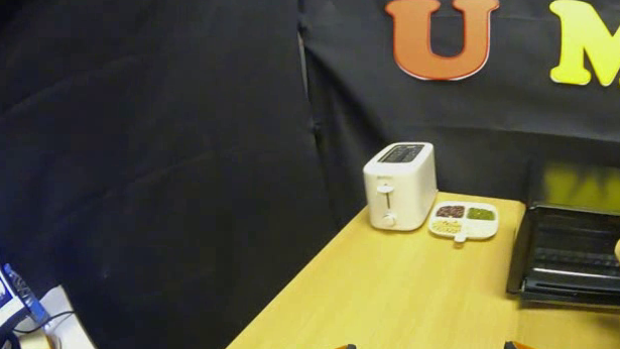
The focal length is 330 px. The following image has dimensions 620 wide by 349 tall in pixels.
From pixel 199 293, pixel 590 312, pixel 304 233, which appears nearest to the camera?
pixel 590 312

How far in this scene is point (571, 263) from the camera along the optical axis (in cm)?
35.4

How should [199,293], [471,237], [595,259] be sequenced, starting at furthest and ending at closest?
[199,293] → [471,237] → [595,259]

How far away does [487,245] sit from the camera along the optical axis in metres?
0.52

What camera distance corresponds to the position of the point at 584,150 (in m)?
0.60

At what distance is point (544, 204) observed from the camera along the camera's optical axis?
1.049 feet

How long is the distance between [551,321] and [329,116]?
80.9 cm

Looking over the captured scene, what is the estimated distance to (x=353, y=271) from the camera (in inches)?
21.09

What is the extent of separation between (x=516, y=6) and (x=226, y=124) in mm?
779

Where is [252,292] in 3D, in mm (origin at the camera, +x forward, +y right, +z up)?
(800, -173, -334)

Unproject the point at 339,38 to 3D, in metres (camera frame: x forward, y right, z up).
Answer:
(0.839, 0.047, 0.429)

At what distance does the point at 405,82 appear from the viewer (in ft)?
2.66

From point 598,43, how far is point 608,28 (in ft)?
0.21

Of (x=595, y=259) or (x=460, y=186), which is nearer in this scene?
(x=595, y=259)

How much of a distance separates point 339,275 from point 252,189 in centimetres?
36.3

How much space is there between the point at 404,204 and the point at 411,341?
315mm

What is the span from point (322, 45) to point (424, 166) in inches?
19.59

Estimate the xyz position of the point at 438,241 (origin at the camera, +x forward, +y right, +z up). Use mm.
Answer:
(570, 243, -147)

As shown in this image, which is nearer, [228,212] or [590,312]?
[590,312]

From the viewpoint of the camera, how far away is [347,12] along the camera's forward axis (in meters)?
0.81

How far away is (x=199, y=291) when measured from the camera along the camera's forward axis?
0.68 meters

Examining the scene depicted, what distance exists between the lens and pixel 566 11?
1.762ft
